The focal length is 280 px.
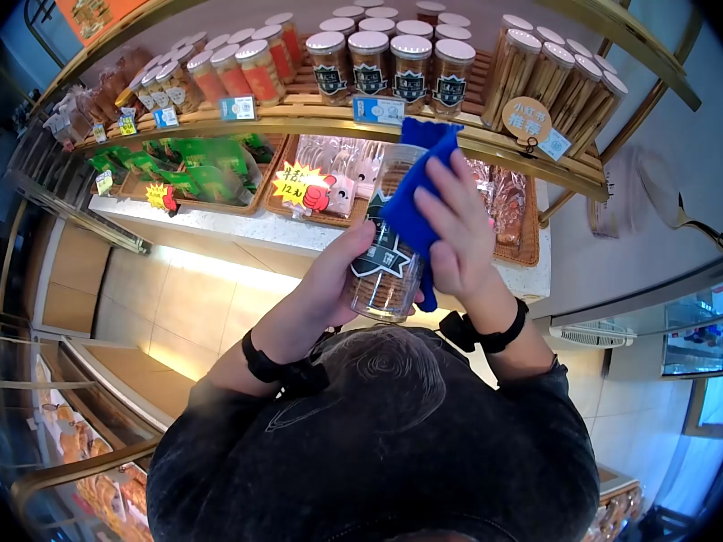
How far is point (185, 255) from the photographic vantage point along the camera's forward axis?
1.880 meters

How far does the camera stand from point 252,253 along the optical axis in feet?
3.537

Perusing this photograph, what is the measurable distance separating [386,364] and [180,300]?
1725 millimetres

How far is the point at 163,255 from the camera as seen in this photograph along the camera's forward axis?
1.735 meters

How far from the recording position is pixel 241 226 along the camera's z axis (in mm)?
841

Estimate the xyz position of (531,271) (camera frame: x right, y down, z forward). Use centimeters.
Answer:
(50.9, 0.5, 72.4)

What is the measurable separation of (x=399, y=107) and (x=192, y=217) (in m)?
0.821

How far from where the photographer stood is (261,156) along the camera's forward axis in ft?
2.762

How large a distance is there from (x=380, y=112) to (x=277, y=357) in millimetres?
417

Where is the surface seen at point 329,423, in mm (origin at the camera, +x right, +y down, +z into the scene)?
(-29, 141, 229)

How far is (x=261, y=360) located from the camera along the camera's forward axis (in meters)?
0.281

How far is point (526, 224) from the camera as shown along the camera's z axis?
711 mm

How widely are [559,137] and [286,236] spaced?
75.7 centimetres

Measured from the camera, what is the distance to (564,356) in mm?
1042

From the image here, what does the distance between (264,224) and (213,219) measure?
230 millimetres

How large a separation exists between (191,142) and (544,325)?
150.1cm

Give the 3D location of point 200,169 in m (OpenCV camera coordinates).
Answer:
(-0.482, -0.301, 0.692)

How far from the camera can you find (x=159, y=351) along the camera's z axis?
5.048 feet
